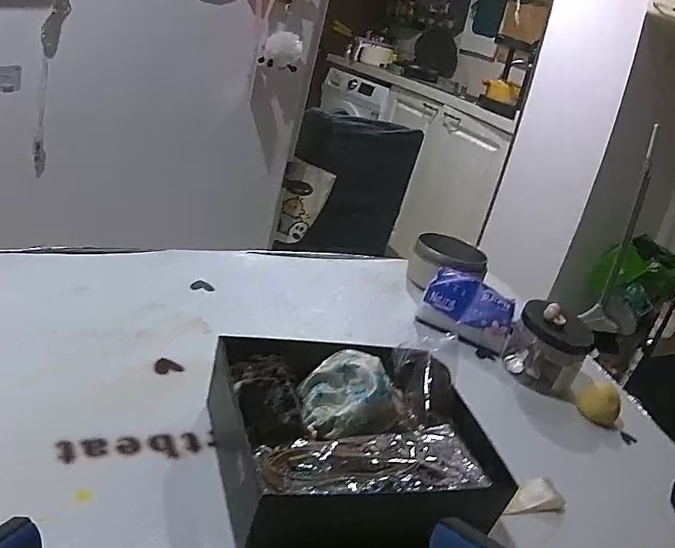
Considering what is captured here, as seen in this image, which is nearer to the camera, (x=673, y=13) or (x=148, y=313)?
(x=148, y=313)

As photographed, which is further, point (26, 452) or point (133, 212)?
point (133, 212)

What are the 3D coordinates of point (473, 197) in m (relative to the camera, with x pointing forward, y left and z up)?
(2.406, -0.568, 0.331)

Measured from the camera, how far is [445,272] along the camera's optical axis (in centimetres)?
78.0

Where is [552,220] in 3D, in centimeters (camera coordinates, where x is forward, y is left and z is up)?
(202.6, -77.4, 21.3)

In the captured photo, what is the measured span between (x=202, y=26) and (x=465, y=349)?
2.958 feet

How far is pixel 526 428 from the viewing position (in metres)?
0.60

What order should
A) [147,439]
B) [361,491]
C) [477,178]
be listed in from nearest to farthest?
[361,491] → [147,439] → [477,178]

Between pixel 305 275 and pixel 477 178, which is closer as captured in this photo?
pixel 305 275

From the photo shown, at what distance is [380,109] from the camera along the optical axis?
9.694 feet

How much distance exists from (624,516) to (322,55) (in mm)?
3338

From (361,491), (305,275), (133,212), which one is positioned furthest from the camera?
(133,212)

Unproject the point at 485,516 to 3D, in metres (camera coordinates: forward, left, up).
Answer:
(0.399, -0.114, -0.172)

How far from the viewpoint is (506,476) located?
1.342ft

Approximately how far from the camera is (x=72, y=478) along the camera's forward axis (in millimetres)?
368

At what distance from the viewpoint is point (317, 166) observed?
154.3 cm

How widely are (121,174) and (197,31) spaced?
36.7cm

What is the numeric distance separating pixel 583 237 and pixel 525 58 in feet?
2.84

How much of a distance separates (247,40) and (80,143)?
0.43 metres

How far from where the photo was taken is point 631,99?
5.762 feet

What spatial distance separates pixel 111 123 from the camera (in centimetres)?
119.5

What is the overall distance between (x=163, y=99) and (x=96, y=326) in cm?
82.0

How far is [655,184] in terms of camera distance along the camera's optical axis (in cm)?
199.1
